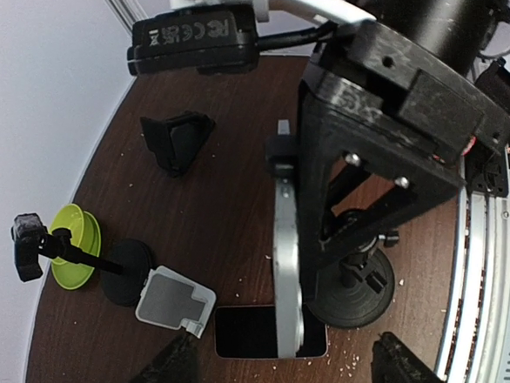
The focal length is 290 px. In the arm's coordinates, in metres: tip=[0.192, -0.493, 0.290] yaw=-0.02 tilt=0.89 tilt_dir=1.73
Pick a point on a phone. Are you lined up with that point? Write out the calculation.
Phone: pixel (244, 328)
Spot straight below the gripper: (294, 346)
Error right in the picture ~ -0.109 m
Error up in the picture ~ 0.007 m
Picture right, in the arm's axes = (cos(yaw), sin(yaw)) = (cos(-0.02), sin(-0.02)) = (1.000, -0.020)
Picture up, in the arm's axes = (-sin(yaw), cos(yaw)) = (0.020, 1.000)
Move = error right * picture right + error up * picture up = -0.109 * (1.000, -0.020) + 0.007 * (0.020, 1.000) = (-0.109, 0.009) m
New position = tip + move = (0.192, -0.493) + (-0.109, 0.009) = (0.083, -0.484) m
Length of the move = sqrt((-0.109)**2 + 0.009**2) = 0.109 m
Lined up (within 0.02 m)? 0.109 >= 0.02, so no
